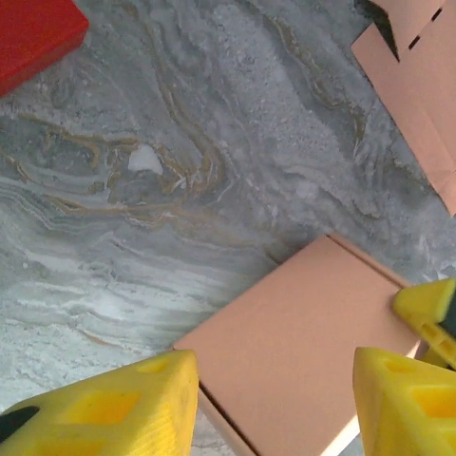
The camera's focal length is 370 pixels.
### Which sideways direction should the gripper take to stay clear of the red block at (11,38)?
right

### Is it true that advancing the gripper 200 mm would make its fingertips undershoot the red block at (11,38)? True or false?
false

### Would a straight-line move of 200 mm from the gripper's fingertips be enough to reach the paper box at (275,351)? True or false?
true

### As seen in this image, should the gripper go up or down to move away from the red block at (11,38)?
down

